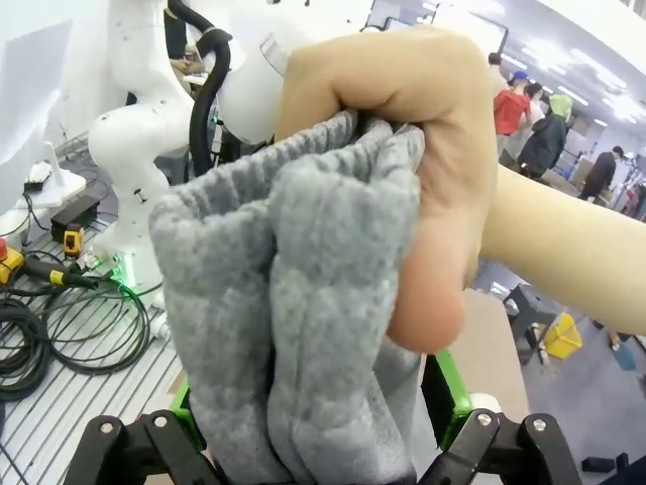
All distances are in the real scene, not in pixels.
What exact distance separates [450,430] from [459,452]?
20 mm

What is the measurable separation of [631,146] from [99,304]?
23.968 feet

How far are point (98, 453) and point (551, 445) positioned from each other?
0.12 meters

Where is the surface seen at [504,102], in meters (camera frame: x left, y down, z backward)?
(-1.823, -1.513, -3.164)

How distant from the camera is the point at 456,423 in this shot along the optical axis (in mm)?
96

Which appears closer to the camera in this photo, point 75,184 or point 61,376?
point 61,376

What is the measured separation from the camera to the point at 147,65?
0.51 m

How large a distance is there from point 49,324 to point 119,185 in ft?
1.02

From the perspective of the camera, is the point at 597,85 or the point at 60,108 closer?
the point at 60,108

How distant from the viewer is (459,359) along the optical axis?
64.1 cm

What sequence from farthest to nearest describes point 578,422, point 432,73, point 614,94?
point 614,94 > point 578,422 > point 432,73

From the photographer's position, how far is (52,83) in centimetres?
73.8

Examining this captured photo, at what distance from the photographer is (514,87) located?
3152 mm

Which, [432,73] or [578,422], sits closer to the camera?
[432,73]

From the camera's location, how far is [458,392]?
0.10 meters

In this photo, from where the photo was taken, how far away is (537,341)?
1.93m

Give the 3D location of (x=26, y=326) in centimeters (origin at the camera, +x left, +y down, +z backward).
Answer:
(55.3, 13.8, -51.2)

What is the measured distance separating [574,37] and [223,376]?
4989 mm

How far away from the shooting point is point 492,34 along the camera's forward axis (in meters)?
3.48

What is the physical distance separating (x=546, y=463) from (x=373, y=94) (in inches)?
4.58

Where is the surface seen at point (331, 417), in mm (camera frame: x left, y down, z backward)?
(-2, 36, -74)

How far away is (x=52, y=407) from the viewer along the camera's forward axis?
45.3 cm

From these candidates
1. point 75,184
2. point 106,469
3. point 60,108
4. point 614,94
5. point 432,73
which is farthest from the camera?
point 614,94
